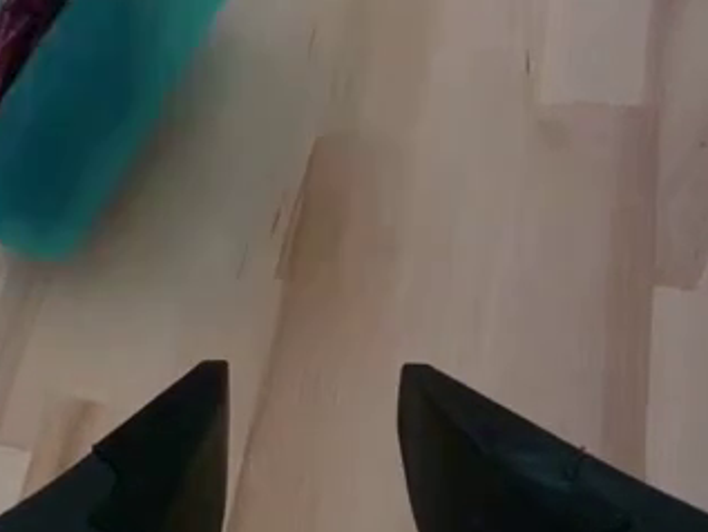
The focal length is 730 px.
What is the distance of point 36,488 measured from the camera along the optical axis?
11.24 inches

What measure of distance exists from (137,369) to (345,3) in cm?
20.8

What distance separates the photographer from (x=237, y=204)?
1.074ft

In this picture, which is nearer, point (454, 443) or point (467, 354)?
point (454, 443)

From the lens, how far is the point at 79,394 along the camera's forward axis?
30.0 cm

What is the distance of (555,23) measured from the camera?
0.340m

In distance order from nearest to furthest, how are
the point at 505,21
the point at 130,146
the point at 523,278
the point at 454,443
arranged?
the point at 454,443, the point at 523,278, the point at 130,146, the point at 505,21

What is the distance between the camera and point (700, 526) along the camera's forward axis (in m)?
0.067

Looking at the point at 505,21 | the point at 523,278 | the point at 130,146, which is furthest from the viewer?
the point at 505,21

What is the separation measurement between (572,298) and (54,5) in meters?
0.239

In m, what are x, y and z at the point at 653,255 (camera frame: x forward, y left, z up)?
(0.288, -0.111, 0.004)

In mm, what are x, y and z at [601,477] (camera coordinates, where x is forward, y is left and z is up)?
(74, -24, -21)

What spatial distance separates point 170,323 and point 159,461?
24.5 centimetres

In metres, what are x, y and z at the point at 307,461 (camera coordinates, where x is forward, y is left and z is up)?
(0.274, 0.018, -0.074)

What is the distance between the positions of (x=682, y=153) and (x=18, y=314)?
0.962ft

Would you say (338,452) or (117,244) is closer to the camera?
(338,452)

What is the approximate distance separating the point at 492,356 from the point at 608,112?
0.117 metres

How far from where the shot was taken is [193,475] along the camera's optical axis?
0.237 feet

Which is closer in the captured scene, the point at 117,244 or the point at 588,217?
the point at 588,217

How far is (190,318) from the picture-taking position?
12.09 inches

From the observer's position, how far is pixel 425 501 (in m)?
0.095

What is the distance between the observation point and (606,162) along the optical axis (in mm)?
308

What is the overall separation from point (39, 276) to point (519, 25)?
0.252 m
